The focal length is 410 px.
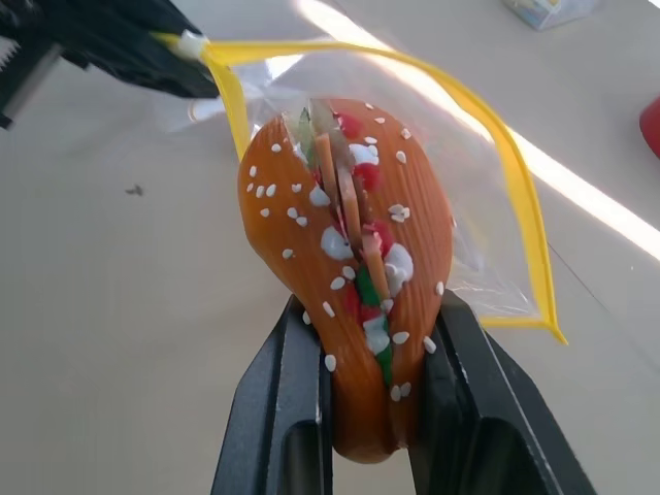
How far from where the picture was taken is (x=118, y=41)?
151 millimetres

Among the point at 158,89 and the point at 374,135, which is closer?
the point at 374,135

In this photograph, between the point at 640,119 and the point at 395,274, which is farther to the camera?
the point at 640,119

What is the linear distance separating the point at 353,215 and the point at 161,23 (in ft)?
0.435

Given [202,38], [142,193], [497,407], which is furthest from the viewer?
[142,193]

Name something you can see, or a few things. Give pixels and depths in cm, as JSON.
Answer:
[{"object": "oval orange-brown sesame bun snack", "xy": [351, 267], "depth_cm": 6.7}]

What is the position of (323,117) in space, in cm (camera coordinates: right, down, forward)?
(-0.1, -2.6, 8.0)

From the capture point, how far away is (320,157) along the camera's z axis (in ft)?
0.243

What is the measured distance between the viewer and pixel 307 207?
0.071 meters

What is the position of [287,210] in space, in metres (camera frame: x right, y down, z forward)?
(-0.007, -0.007, 0.073)

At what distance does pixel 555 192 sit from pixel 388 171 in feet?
0.853

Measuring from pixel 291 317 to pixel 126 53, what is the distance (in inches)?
5.46

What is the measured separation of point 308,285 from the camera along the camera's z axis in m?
0.069

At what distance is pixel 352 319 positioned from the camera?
6.6 cm

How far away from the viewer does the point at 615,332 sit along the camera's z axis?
23.6cm

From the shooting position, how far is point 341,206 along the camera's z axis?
0.230 feet

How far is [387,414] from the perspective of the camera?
0.215 ft

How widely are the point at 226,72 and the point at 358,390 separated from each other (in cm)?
12.8
